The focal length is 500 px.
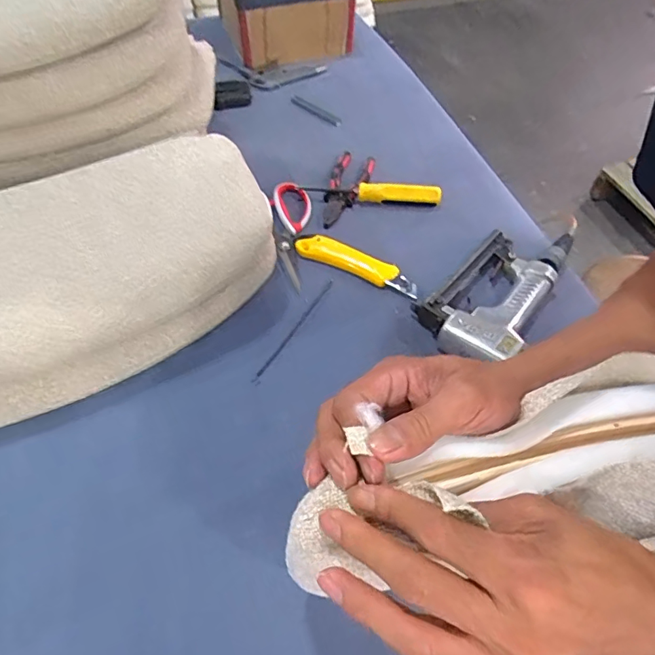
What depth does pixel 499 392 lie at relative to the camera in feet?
0.902

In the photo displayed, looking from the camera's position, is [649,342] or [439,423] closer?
[439,423]

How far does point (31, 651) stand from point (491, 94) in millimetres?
2436

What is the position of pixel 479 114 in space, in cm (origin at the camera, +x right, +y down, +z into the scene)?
(66.5, -93.2, 217.3)

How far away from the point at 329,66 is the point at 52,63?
52.5 centimetres

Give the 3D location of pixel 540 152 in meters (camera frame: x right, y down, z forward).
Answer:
(0.887, -0.728, 2.068)

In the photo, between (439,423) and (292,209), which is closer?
(439,423)

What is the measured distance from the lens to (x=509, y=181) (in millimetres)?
2031

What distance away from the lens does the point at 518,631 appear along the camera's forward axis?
19.2 cm

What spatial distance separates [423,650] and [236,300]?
399 millimetres

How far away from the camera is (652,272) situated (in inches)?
14.27

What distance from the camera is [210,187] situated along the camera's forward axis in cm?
52.5

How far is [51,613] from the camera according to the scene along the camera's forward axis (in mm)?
413

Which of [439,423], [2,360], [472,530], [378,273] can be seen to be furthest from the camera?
[378,273]

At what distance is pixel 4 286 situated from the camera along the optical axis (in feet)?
1.515

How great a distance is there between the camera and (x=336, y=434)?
0.878ft

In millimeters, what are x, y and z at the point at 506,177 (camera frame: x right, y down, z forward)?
(732, -612, 2026)

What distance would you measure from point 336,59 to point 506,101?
160.1 centimetres

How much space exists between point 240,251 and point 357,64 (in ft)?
1.944

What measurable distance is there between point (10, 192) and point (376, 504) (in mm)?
517

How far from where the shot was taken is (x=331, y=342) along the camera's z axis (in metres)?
0.563

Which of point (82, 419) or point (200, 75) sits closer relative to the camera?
point (82, 419)

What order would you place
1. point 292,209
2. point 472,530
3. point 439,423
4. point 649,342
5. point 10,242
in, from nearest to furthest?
point 472,530
point 439,423
point 649,342
point 10,242
point 292,209
